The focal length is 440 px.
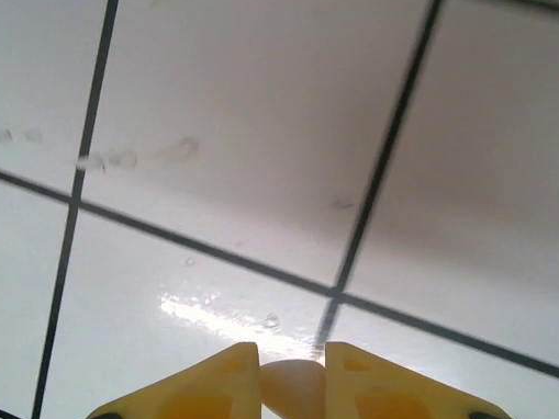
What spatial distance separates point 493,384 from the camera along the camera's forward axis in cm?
13.8

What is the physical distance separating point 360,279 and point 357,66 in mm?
67

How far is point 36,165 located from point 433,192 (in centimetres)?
13.8

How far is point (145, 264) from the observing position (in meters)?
0.156

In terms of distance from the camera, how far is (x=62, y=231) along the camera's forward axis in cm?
16.1

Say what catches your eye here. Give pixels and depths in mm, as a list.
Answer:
- small white earbud (295,391): 92 mm

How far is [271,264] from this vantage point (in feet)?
0.480

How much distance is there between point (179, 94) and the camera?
143 mm

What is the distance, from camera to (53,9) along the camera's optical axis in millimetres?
147

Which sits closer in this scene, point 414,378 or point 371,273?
point 414,378

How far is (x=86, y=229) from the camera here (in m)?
0.158

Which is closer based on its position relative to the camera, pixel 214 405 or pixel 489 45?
pixel 214 405

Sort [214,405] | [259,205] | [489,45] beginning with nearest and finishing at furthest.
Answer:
[214,405] < [489,45] < [259,205]

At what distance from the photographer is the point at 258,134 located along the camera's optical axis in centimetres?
14.0

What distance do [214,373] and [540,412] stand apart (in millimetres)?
118

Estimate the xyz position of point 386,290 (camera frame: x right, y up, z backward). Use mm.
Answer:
(34, -26, -140)

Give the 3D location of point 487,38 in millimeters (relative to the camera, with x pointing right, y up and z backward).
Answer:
(59, 49, -122)

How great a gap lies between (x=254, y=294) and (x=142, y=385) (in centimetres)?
6.0
